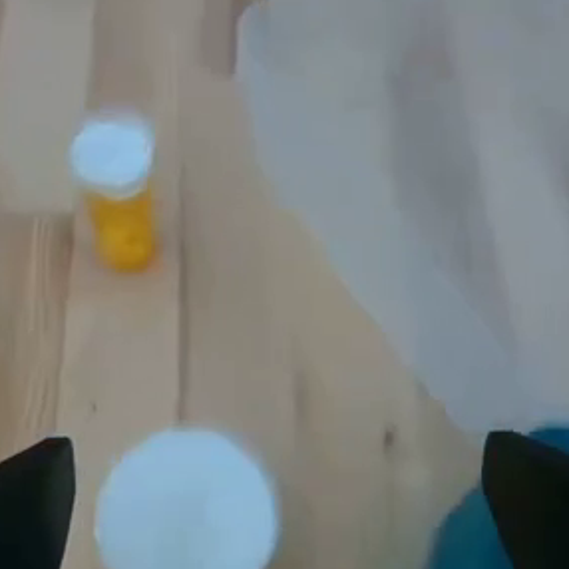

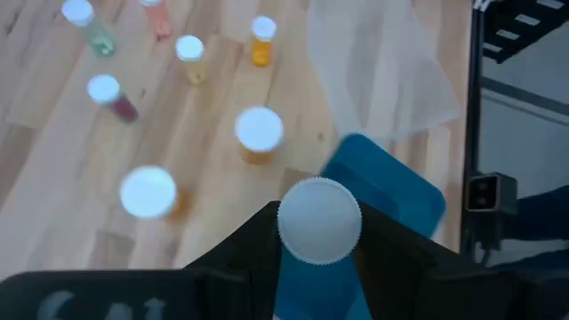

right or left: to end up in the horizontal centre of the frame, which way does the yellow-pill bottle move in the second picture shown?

right

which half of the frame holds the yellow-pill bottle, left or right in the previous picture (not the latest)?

left

